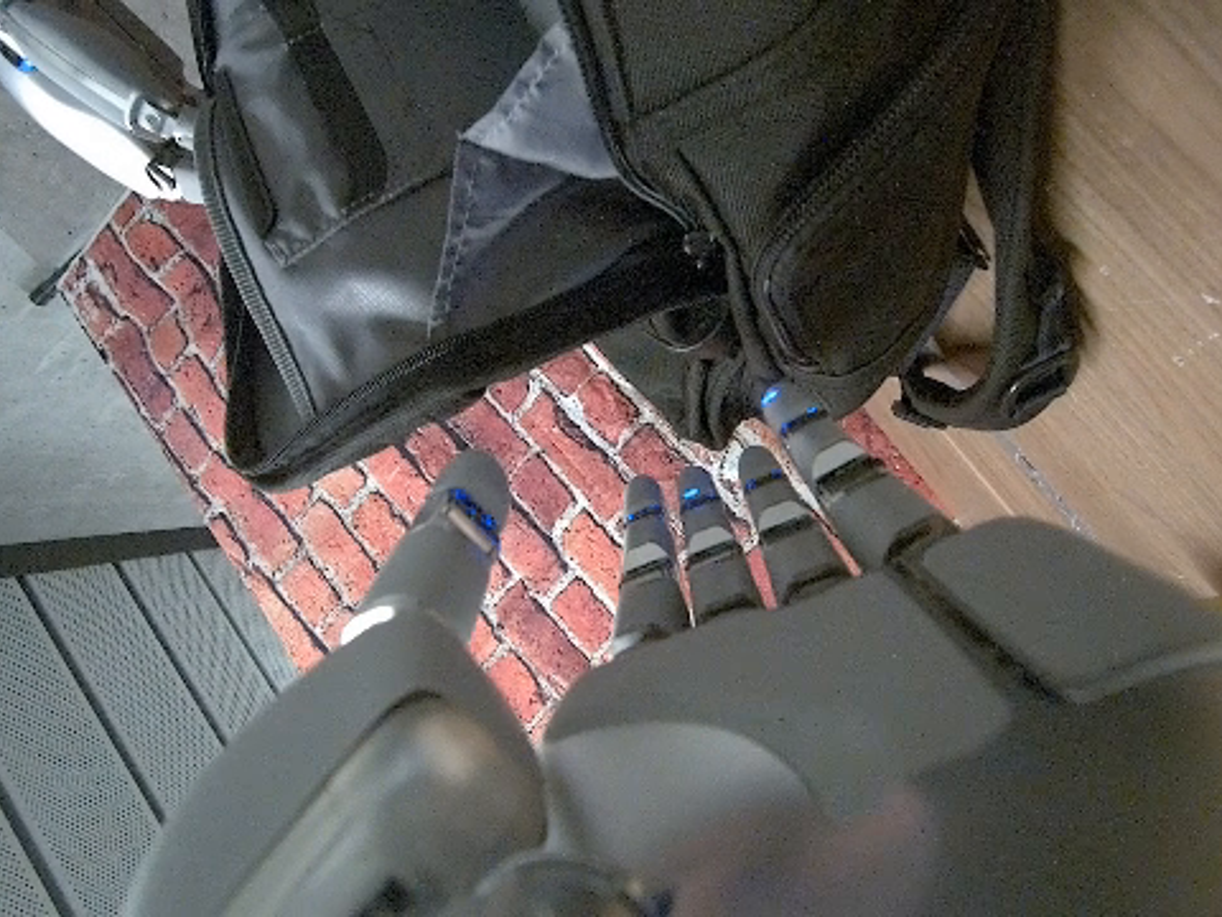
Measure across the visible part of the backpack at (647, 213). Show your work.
Physical size ≈ 29.1 cm
Edges: (221, 245), (1036, 184)
Size in the image = sqrt((1036 - 221)^2 + (245 - 184)^2) = 817 px
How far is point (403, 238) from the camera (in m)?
0.18
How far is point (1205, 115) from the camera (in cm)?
16.4
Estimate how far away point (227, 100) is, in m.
0.22
